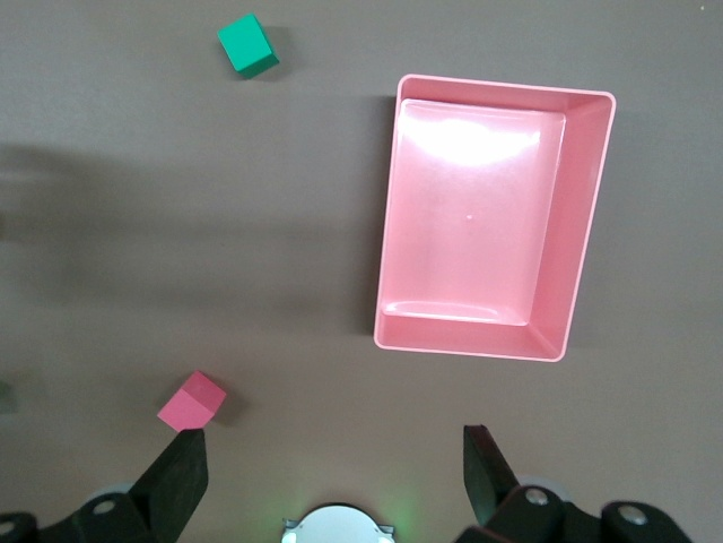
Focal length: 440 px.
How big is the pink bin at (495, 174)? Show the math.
True size ≈ 32.5 cm
Opposite edges: (481, 355), (508, 83)
Apparent size = √((508 − 481)² + (355 − 83)²) = 273 px
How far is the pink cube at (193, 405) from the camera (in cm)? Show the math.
True size ≈ 5.9 cm
Opposite edges: (177, 392), (209, 419)
Apparent size = √((209 − 177)² + (419 − 392)²) = 42 px
Depth = focal length × true size / apparent size = 440 × 5.9 / 42 = 61.8 cm
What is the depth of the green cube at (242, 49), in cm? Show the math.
True size ≈ 5.1 cm
Opposite edges: (228, 57), (266, 37)
Apparent size = √((266 − 228)² + (57 − 37)²) = 43 px
Depth = focal length × true size / apparent size = 440 × 5.1 / 43 = 52.2 cm
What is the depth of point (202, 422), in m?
0.620
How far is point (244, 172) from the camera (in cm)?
59.5
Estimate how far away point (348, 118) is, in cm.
57.5
